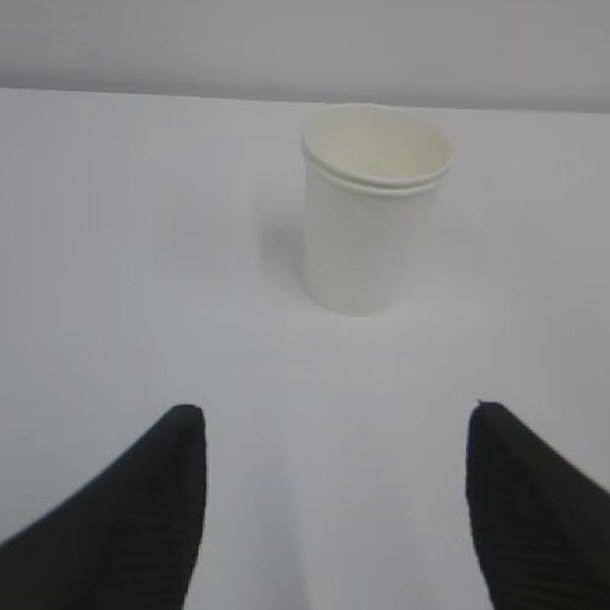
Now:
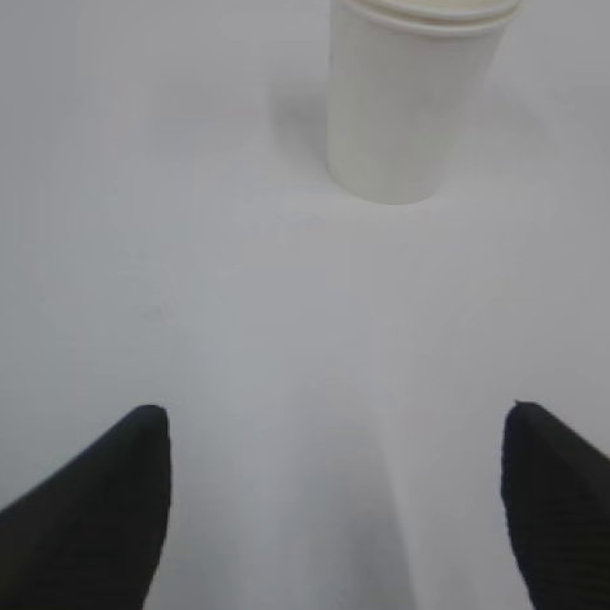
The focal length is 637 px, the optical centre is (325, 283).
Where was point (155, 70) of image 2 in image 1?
[159, 202]
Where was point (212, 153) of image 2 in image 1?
[208, 274]
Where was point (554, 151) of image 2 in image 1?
[492, 269]
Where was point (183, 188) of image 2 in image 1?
[184, 305]
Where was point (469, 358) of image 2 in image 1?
[420, 448]
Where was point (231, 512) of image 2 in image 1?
[227, 579]
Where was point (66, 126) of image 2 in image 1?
[86, 252]
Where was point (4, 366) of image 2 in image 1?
[39, 460]
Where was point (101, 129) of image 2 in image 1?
[115, 254]
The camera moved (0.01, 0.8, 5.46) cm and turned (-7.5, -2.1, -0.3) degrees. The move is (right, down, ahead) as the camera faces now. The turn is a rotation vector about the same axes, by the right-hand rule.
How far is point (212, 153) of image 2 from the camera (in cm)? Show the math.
Match in image 1: (208, 274)
Lens distortion: small
With the camera's turn undone = (208, 274) rotated by (7.5, 2.1, 0.3) degrees = (231, 190)
Shift in y = 190 - 153 = 37 px
Pixels from centre = 190 - 283 = -93 px
Depth = (focal length · move down - pixels from centre · move ahead) / shift = (637 · 0.8 - (-93) · 5.46) / 37 = (509.6 - (-507.78)) / 37 = 1017.38 / 37 = 27.5 cm
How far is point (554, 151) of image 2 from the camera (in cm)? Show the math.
Match in image 1: (492, 269)
Lens distortion: small
With the camera's turn undone = (492, 269) rotated by (7.5, 2.1, 0.3) degrees = (520, 185)
Shift in x = 520 - 554 = -34 px
Pixels from centre = 520 - 325 = 195 px
Depth = (focal length · move right - pixels from centre · move ahead) / shift = (637 · 0.01 - 195 · 5.46) / (-34) = (6.37 - 1064.7) / (-34) = -1058.33 / (-34) = 31.1 cm
